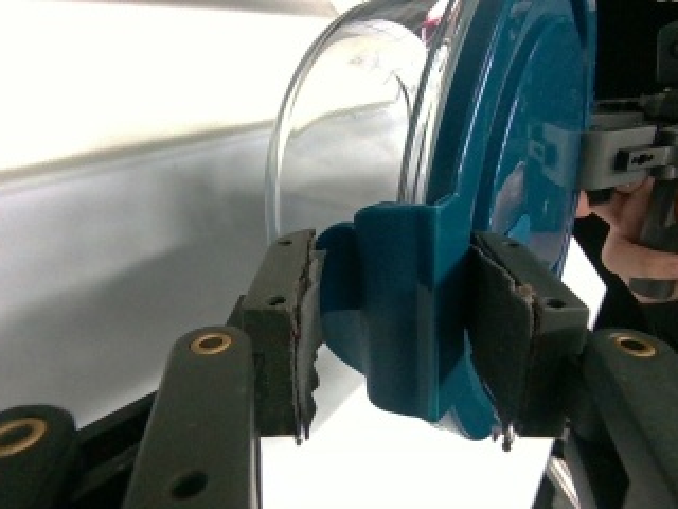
depth to the spot at pixel x=70, y=196 ... 19 centimeters
3D distance between the spot at pixel x=193, y=350 and the spot at pixel x=70, y=196 ... 15 centimeters
the spot at pixel x=149, y=325 compared to the spot at pixel x=312, y=278, nearer ... the spot at pixel x=312, y=278
depth at the spot at pixel x=85, y=348 ... 16 centimeters
distance from camera to the spot at pixel x=193, y=350 ... 7 centimeters
depth at the spot at pixel x=270, y=283 ... 8 centimeters
